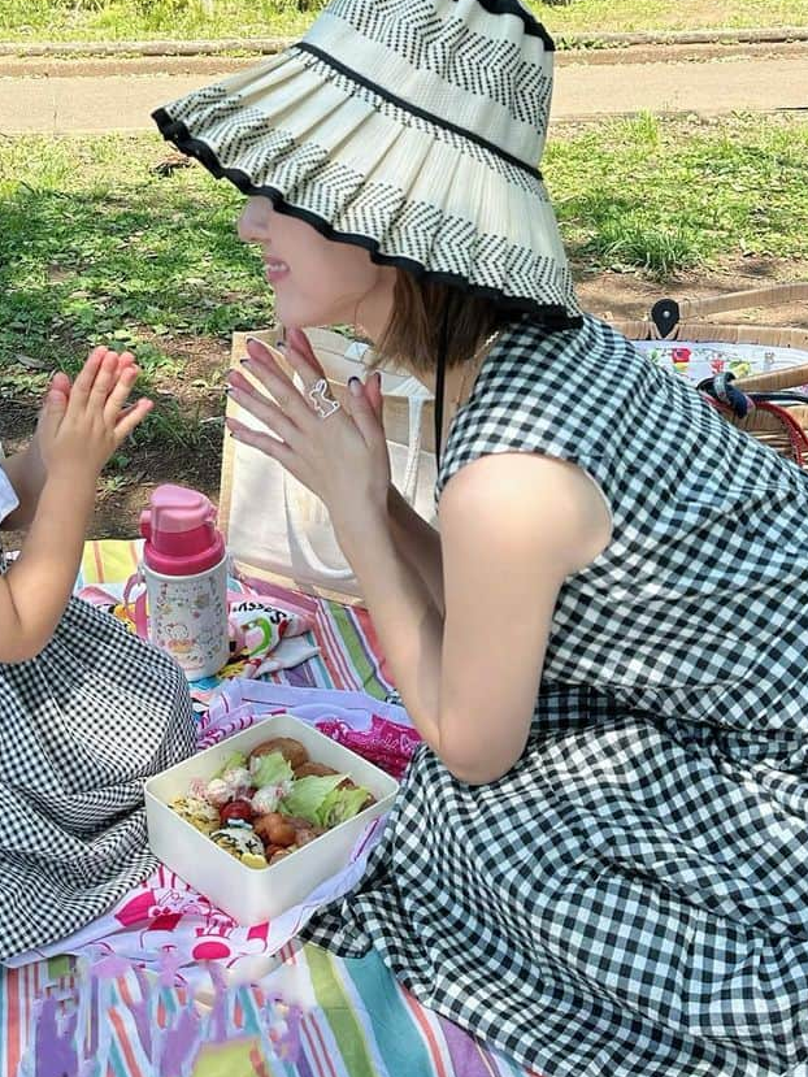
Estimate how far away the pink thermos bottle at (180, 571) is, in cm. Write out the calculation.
Endpoints: (182, 486), (189, 681)
True size ~ 36.7 cm
Size in pixels = sqrt((189 - 182)**2 + (681 - 486)**2) = 195 px
Focal length ~ 1360 px
Distance from the camera = focal length * true size / size in pixels = 1360 * 36.7 / 195 = 256.0 cm
